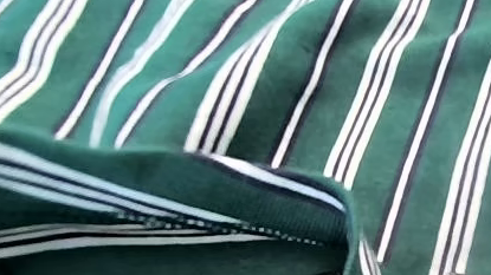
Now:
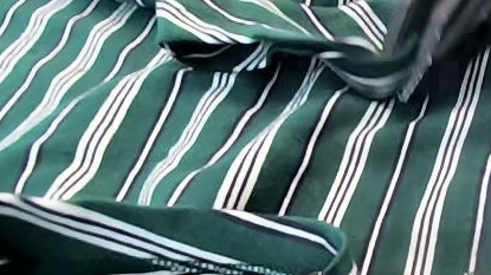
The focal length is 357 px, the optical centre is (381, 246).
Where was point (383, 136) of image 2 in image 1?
[415, 51]
